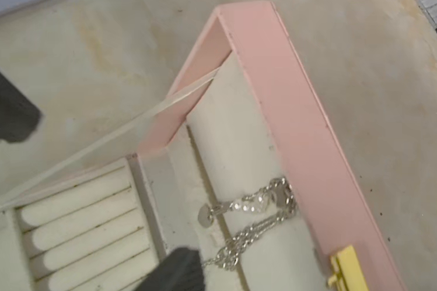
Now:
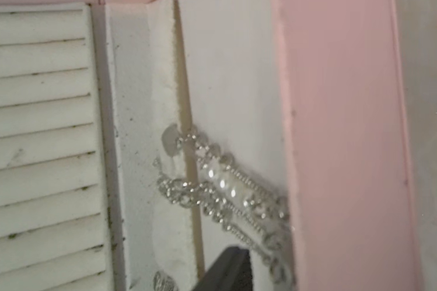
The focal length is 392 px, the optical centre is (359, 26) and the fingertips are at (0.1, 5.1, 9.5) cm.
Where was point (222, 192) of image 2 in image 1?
[247, 228]
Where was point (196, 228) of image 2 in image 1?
[243, 282]
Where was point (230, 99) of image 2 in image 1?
[239, 161]
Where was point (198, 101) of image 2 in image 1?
[218, 183]
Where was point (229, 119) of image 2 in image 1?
[243, 175]
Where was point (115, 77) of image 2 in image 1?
[155, 205]
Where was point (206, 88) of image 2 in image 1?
[221, 169]
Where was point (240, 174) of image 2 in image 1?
[252, 197]
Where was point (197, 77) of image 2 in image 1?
[213, 167]
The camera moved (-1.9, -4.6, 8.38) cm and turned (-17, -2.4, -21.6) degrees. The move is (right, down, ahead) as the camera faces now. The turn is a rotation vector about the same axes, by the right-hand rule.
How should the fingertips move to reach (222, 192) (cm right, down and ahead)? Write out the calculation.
Same point in image 1: (247, 228)
Lens distortion: small
Corrected for the turn = (247, 228) rotated by (17, 2.4, 21.6) degrees = (233, 52)
Parallax in y = 52 − 192 = -140 px
Pixels from centre = 52 − 26 = 26 px
Depth = (focal length × move down − pixels from centre × move ahead) / parallax = (392 × (-4.6) − 26 × 8.38) / (-140) = (-1803.2 − 217.88) / (-140) = -2021.08 / (-140) = 14.4 cm
Right of the camera ≈ -5.0 cm
Down from the camera ≈ 5.7 cm
Offset = (right, down, depth) − fingertips = (-5.0, 5.7, 14.4) − (0.1, 5.1, 9.5) = (-5.1, 0.6, 4.9) cm
Is that point where the fingertips would close? no
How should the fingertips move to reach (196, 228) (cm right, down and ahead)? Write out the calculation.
Same point in image 1: (243, 282)
Lens distortion: small
Corrected for the turn = (243, 282) rotated by (17, 2.4, 21.6) degrees = (217, 92)
Parallax in y = 92 − 228 = -136 px
Pixels from centre = 92 − 26 = 66 px
Depth = (focal length × move down − pixels from centre × move ahead) / parallax = (392 × (-4.6) − 66 × 8.38) / (-136) = (-1803.2 − 553.08) / (-136) = -2356.28 / (-136) = 17.3 cm
Right of the camera ≈ -7.2 cm
Down from the camera ≈ 8.3 cm
Offset = (right, down, depth) − fingertips = (-7.2, 8.3, 17.3) − (0.1, 5.1, 9.5) = (-7.3, 3.2, 7.8) cm
Is that point where the fingertips would close? no
